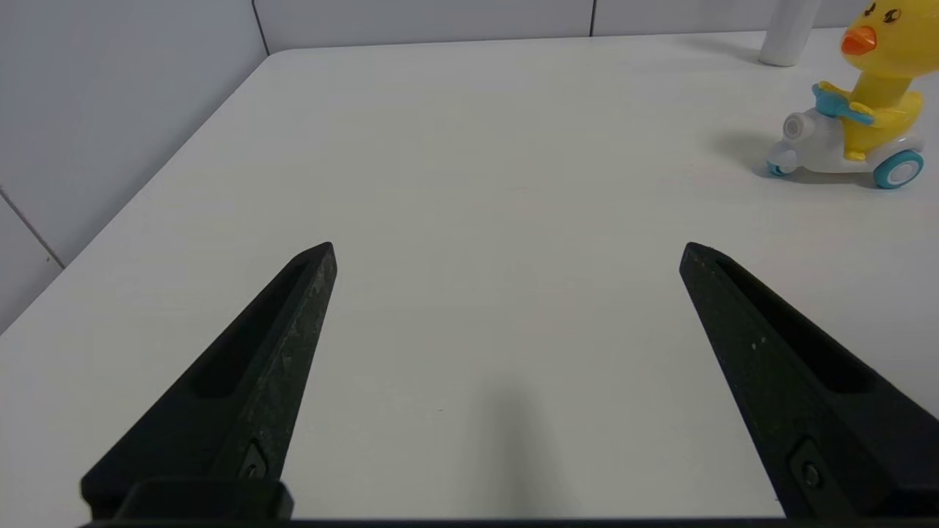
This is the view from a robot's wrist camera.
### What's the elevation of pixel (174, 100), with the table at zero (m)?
~0.025 m

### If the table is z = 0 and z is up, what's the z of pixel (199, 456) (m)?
~0.116 m

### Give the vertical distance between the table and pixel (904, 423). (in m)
~0.110 m

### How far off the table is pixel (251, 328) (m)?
~0.110 m

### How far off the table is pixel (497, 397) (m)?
~0.000 m

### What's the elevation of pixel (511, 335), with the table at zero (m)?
~0.000 m

